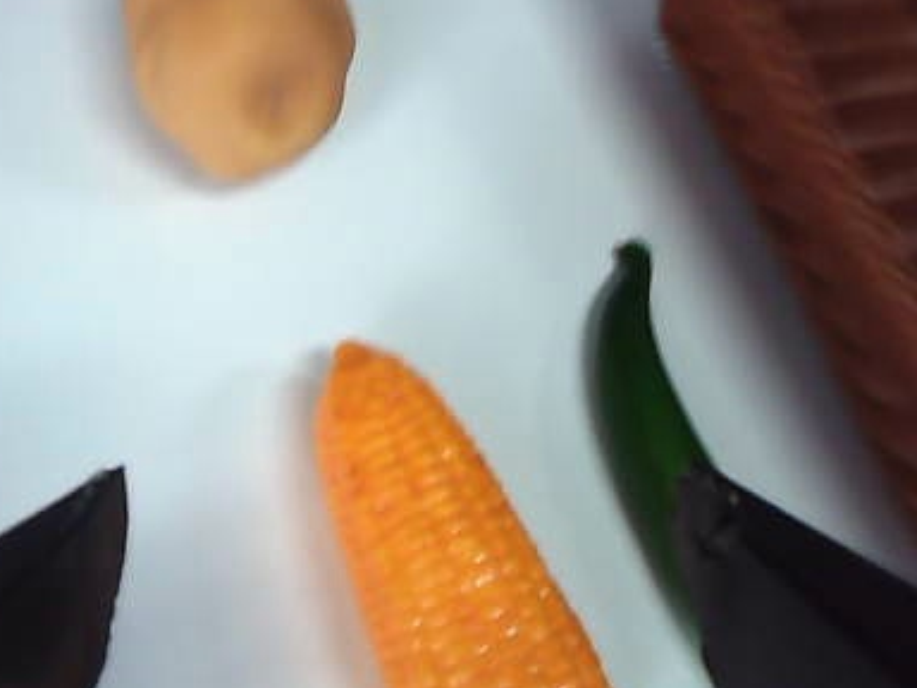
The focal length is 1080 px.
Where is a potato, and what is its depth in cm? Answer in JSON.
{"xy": [239, 27], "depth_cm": 28.3}
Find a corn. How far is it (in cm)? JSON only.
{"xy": [471, 615], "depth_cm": 23.6}
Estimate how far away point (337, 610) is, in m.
0.28
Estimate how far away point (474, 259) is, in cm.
35.4
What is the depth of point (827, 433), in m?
0.37
